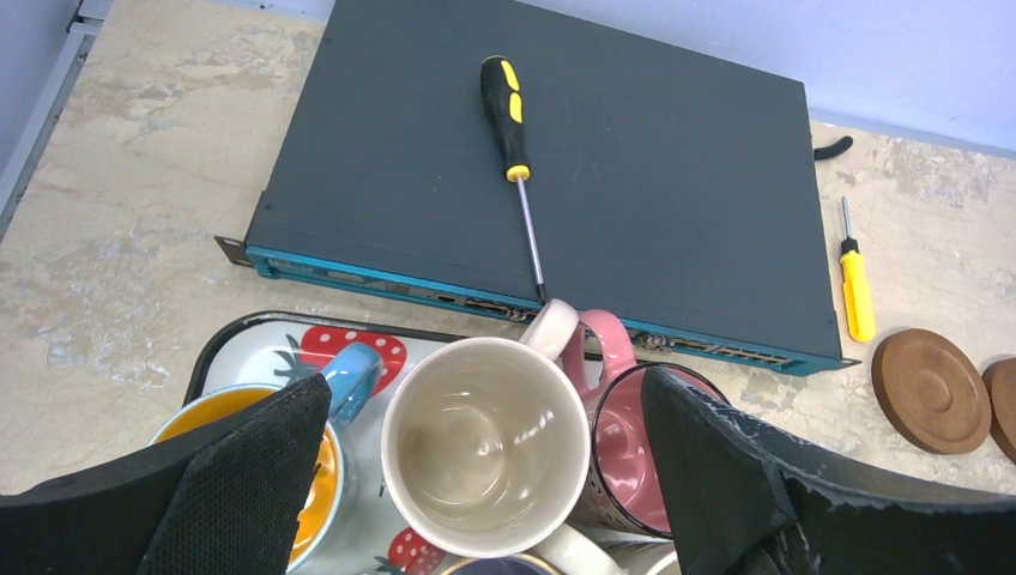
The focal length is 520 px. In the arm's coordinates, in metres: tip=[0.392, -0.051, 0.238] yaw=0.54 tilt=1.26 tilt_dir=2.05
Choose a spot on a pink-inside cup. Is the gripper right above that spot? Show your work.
Pink-inside cup: pixel (616, 455)
Spot straight below the gripper: (435, 458)
Gap right in the picture ≈ 0.088 m
Gap up in the picture ≈ -0.005 m
Picture right, in the arm's axes = (cos(yaw), sin(yaw)) = (cos(0.54), sin(0.54)) = (0.858, 0.514)
Picture up, in the arm's axes = (-sin(yaw), cos(yaw)) = (-0.514, 0.858)
Move = gap right · picture right + gap up · picture up = 0.088 · (0.858, 0.514) + (-0.005) · (-0.514, 0.858) = (0.078, 0.041) m
New position = tip + move = (0.392, -0.051) + (0.078, 0.041) = (0.470, -0.010) m
Length of the move = √(0.078² + 0.041²) = 0.088 m
Lined up (within 0.02 m)? 0.088 ≥ 0.02, so no
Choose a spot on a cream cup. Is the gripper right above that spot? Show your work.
Cream cup: pixel (473, 445)
Spot straight below the gripper: (435, 458)
Gap right in the picture ≈ 0.024 m
Gap up in the picture ≈ 0.009 m
Picture right, in the arm's axes = (cos(yaw), sin(yaw)) = (cos(0.54), sin(0.54)) = (0.858, 0.514)
Picture up, in the arm's axes = (-sin(yaw), cos(yaw)) = (-0.514, 0.858)
Move = gap right · picture right + gap up · picture up = 0.024 · (0.858, 0.514) + 0.009 · (-0.514, 0.858) = (0.016, 0.020) m
New position = tip + move = (0.392, -0.051) + (0.016, 0.020) = (0.408, -0.031) m
Length of the move = √(0.016² + 0.020²) = 0.026 m
Lined up (within 0.02 m)? 0.026 ≥ 0.02, so no
